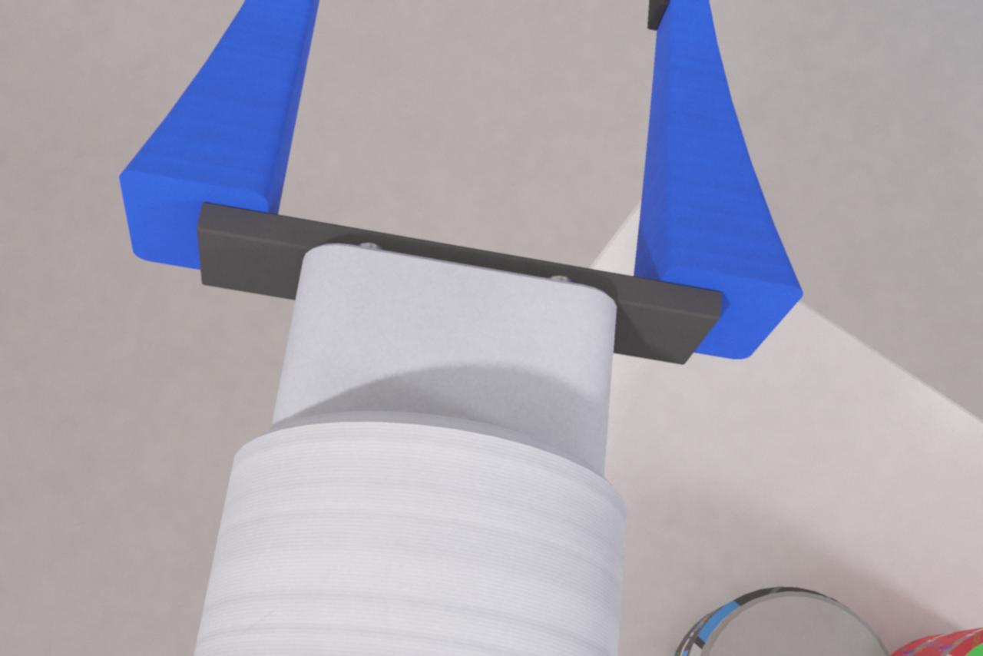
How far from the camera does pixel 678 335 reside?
242mm

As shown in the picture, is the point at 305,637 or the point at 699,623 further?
the point at 699,623

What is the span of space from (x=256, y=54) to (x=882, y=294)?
4.515ft

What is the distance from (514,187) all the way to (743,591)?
1029mm

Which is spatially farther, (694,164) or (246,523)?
(694,164)

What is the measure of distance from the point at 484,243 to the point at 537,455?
1.372 metres

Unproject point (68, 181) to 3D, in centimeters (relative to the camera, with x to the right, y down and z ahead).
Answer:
(-52.3, -18.1, 161.0)

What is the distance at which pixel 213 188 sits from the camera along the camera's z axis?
0.734ft

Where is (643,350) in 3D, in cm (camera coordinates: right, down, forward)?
(2.9, 0.4, 25.0)

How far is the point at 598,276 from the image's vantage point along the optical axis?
0.768 ft

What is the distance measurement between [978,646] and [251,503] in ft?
1.198

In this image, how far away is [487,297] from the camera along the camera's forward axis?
22.3 cm

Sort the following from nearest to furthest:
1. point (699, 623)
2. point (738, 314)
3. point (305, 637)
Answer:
point (305, 637)
point (738, 314)
point (699, 623)

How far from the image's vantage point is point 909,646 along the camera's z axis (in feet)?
1.862

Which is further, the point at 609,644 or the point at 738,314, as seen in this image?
the point at 738,314

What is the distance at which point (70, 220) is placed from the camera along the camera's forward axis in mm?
1595

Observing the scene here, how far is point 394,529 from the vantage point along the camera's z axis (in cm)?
18.6

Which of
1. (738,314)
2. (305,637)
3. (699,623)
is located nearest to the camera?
(305,637)

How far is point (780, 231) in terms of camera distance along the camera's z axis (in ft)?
5.088

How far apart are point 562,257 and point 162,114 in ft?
1.754

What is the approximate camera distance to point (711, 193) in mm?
243

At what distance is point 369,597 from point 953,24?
160.3 cm

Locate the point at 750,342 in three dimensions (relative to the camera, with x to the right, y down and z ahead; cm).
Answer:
(5.1, 0.3, 25.6)
